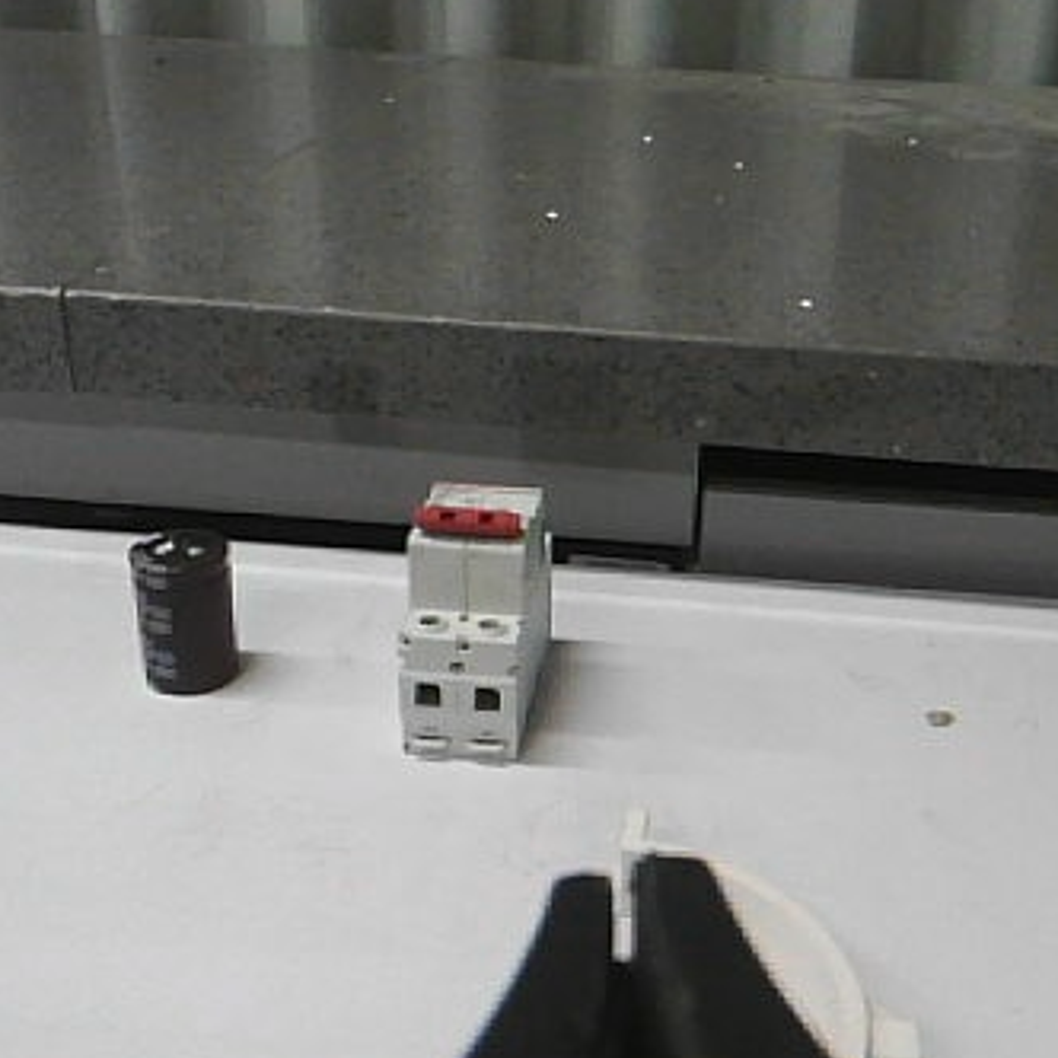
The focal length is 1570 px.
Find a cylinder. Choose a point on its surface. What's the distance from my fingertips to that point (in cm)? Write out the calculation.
Where the fingertips would meet: pixel (660, 989), depth ≈ 11.7 cm
Cylinder: pixel (180, 565), depth ≈ 49.2 cm
Ahead = object depth - fingertip depth = 49.2 - 11.7 = 37.5 cm
Right of the fingertips ≈ -14.1 cm
Down from the fingertips ≈ -3.0 cm
Total distance = √(ahead² + right² + down²) = √(37.5² + (-14.1)² + (-3.0)²) = 40.2 cm
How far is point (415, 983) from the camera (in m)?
0.392
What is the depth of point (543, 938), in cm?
9.8
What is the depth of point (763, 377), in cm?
55.6
